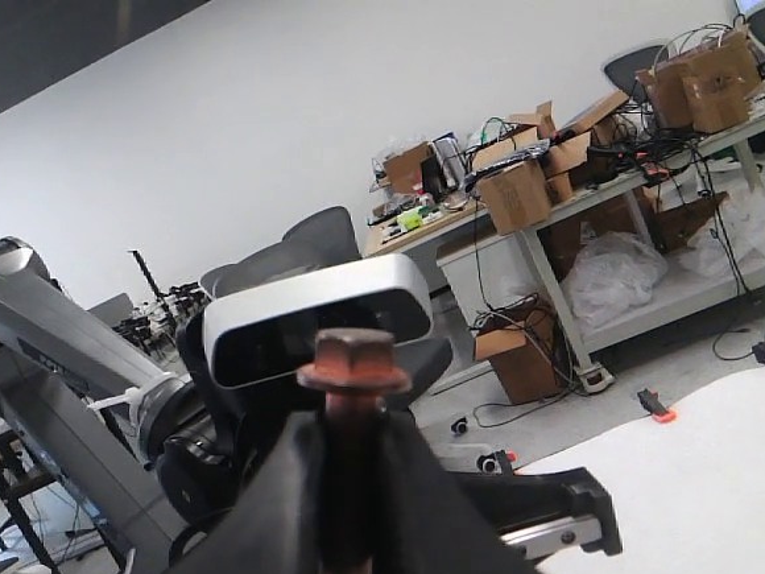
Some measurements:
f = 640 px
Question: Could you tell me whether the box at (x=516, y=197) would fit into a gap 8 cm wide?
a: Yes
b: No
Answer: b

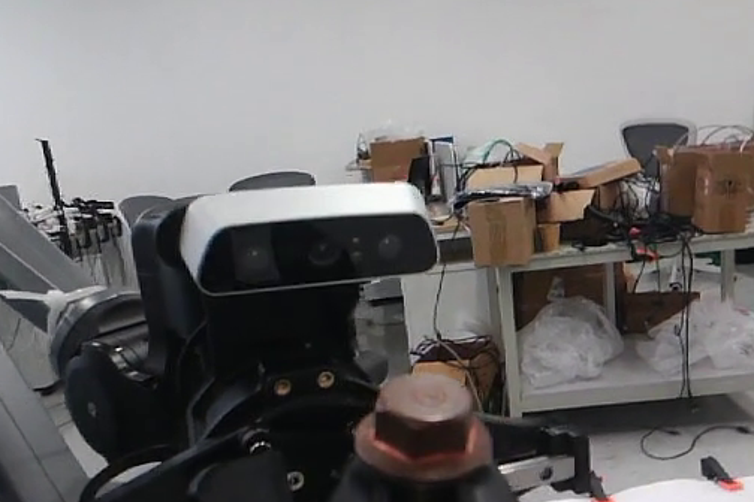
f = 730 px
Question: Could you tell me whether the copper hex-head bolt would fit into a gap 4 cm wide?
a: No
b: Yes
Answer: b

